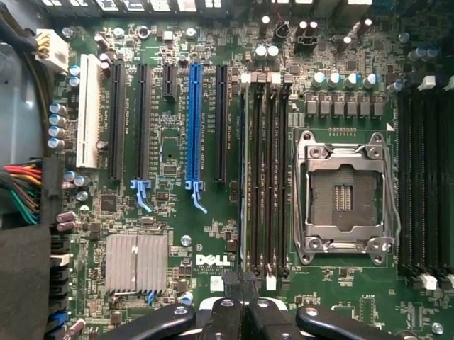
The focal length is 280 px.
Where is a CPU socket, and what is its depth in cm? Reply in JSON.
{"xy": [339, 196], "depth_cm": 21.7}
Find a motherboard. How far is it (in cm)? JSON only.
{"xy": [252, 142], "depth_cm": 22.0}
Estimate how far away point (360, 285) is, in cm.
21.6
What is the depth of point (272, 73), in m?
0.220
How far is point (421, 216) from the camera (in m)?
0.214
